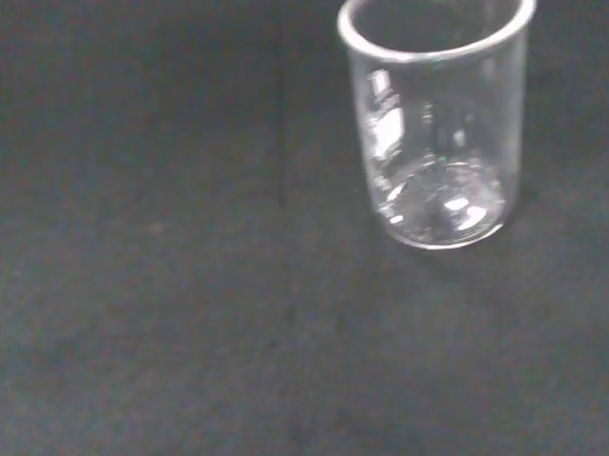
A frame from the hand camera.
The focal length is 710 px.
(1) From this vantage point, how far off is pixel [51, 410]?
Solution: 228 mm
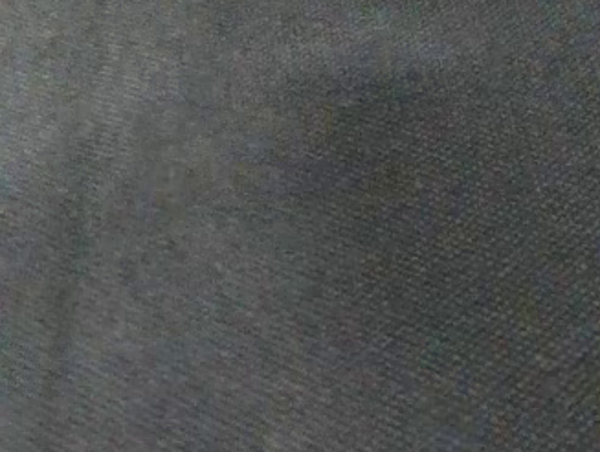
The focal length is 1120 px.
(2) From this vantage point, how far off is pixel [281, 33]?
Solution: 144 mm
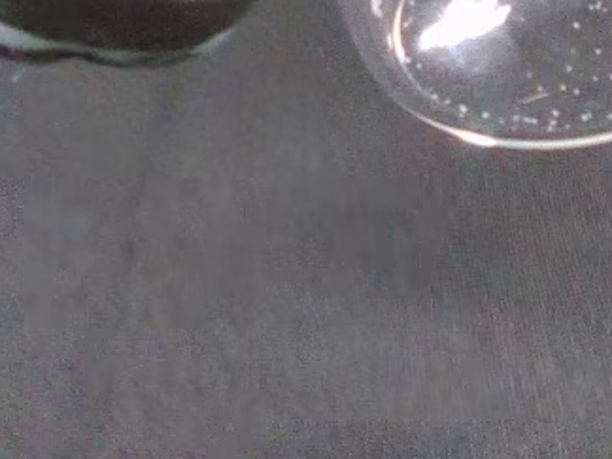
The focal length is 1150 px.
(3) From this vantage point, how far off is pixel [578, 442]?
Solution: 153 mm
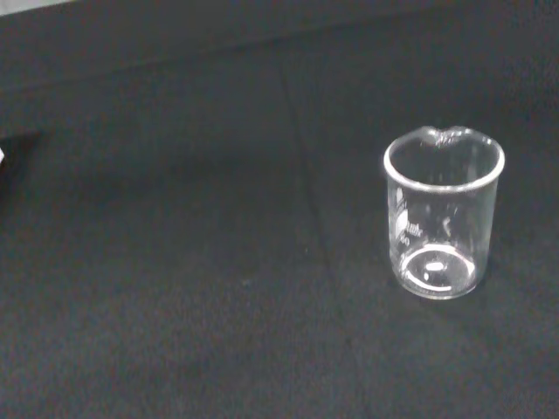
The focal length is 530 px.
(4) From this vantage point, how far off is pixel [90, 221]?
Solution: 388 mm
